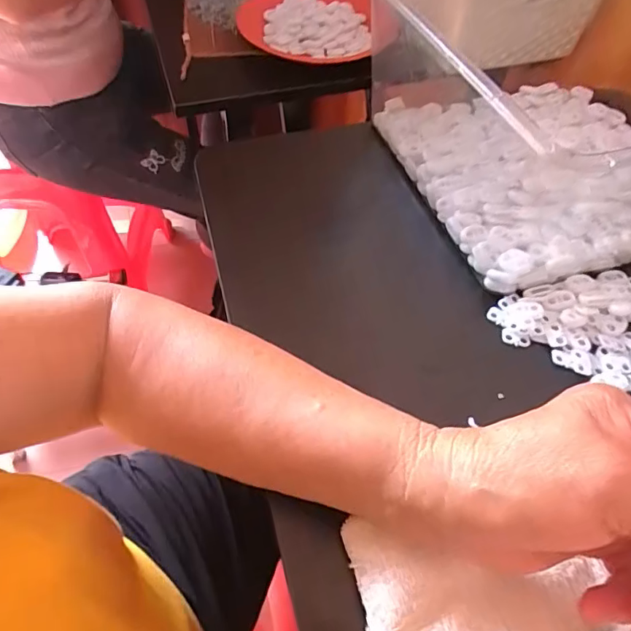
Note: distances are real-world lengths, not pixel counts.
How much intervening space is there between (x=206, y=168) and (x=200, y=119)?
501 mm

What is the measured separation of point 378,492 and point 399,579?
50 millimetres

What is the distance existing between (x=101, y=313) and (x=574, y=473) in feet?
0.81

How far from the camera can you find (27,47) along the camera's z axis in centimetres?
64.5

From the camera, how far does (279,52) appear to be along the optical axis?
0.55 m

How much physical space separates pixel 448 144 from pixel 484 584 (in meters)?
0.36

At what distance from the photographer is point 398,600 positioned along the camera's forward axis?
0.24 metres

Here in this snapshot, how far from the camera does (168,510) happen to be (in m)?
0.46

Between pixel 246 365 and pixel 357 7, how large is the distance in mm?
571

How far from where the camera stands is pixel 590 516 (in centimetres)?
18.9

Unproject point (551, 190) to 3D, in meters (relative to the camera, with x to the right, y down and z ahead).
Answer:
(0.200, -0.107, 0.421)

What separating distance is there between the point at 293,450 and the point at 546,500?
0.11 m

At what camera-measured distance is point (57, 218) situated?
4.235ft

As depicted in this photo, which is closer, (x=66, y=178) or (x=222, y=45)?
(x=222, y=45)

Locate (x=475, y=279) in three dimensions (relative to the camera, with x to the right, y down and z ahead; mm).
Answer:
(125, -29, 390)

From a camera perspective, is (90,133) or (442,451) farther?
(90,133)

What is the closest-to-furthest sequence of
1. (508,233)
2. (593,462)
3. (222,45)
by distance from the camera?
1. (593,462)
2. (508,233)
3. (222,45)

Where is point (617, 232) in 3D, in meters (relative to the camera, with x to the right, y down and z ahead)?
(0.233, -0.065, 0.388)

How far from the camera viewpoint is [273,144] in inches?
19.61

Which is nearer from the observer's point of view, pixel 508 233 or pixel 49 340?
pixel 49 340

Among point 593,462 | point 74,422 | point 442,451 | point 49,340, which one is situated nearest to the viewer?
point 593,462

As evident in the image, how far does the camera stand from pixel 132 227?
4.619 feet

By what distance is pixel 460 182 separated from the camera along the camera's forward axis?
419mm
